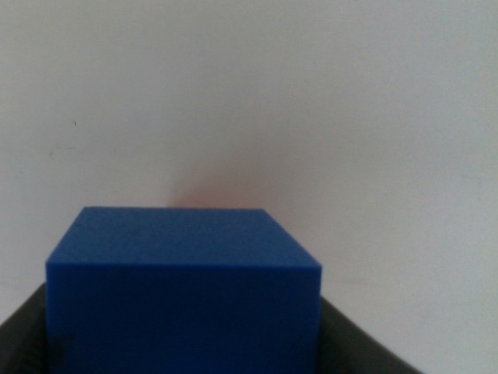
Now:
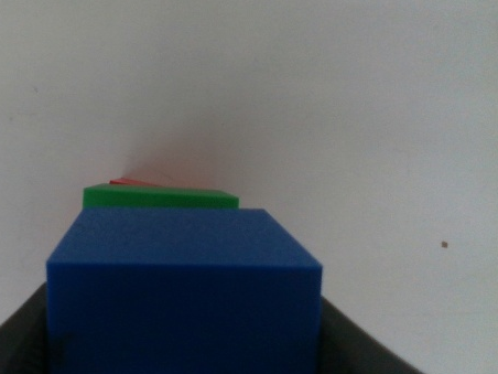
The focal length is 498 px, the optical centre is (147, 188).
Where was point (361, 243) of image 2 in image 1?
[426, 277]
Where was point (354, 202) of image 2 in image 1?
[417, 233]
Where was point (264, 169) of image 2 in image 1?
[317, 199]
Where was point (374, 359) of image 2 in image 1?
on the gripper
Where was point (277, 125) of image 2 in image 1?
[330, 152]
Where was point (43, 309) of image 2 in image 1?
on the gripper
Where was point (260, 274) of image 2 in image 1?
on the gripper
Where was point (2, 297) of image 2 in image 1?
hidden
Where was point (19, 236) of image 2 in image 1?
hidden
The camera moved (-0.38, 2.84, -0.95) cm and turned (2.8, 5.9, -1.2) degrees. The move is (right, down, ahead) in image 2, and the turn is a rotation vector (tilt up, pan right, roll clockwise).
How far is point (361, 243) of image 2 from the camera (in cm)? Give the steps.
Match in image 1: (426, 277)
Lens distortion: small
Corrected for the turn = (426, 277) rotated by (-2.8, -5.9, 1.2) degrees = (362, 302)
Disparity in y = 302 − 243 = 59 px
Pixels from centre = 302 − 188 = 114 px
Depth = (focal length × move down − pixels from centre × move ahead) ÷ disparity = (498 × 2.84 − 114 × (-0.95)) ÷ 59 = (1414.32 − (-108.3)) ÷ 59 = 1522.62 ÷ 59 = 25.8 cm
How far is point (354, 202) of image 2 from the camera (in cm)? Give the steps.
Match in image 1: (417, 233)
Lens distortion: small
Corrected for the turn = (417, 233) rotated by (-2.8, -5.9, 1.2) degrees = (354, 260)
Disparity in y = 260 − 202 = 58 px
Pixels from centre = 260 − 188 = 72 px
Depth = (focal length × move down − pixels from centre × move ahead) ÷ disparity = (498 × 2.84 − 72 × (-0.95)) ÷ 58 = (1414.32 − (-68.4)) ÷ 58 = 1482.72 ÷ 58 = 25.6 cm
